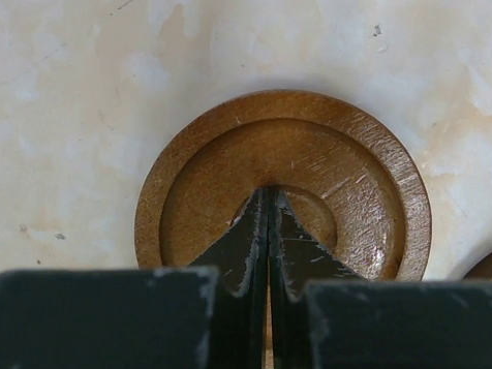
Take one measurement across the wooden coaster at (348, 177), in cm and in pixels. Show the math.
Physical size ≈ 9.9 cm
Edge pixels: (148, 175), (424, 189)
Size in pixels = √((424 − 148)² + (189 − 175)²) = 276 px
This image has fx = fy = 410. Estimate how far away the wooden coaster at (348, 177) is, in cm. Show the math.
Distance = focal length × physical size / size in pixels = 410 × 9.9 / 276 = 14.7 cm
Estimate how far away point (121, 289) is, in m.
0.03
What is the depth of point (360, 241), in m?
0.15
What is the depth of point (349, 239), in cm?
15.3
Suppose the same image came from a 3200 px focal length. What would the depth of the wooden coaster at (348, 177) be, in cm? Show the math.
Distance = focal length × physical size / size in pixels = 3200 × 9.9 / 276 = 114.8 cm
